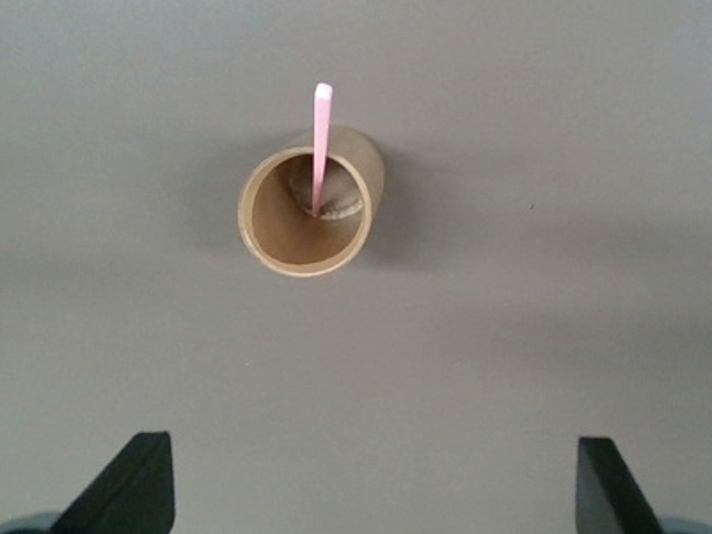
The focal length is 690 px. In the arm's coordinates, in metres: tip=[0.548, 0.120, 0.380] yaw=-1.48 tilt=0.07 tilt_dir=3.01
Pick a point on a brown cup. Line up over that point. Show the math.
Brown cup: pixel (293, 243)
Going straight down, the gripper lands at: (416, 187)
Gap right in the image ≈ -0.085 m
Gap up in the image ≈ -0.026 m
Image right, in the arm's axes = (cos(yaw), sin(yaw)) = (cos(-1.48), sin(-1.48)) = (0.091, -0.996)
Image up, in the arm's axes = (-sin(yaw), cos(yaw)) = (0.996, 0.091)
Move = gap right × image right + gap up × image up = -0.085 × (0.091, -0.996) + (-0.026) × (0.996, 0.091) = (-0.034, 0.082) m
Target = tip + move = (0.548, 0.120) + (-0.034, 0.082) = (0.514, 0.202) m
Distance to move = √((-0.034)² + 0.082²) = 0.089 m
Already lined up (within 0.02 m)? 0.089 ≥ 0.02, so no
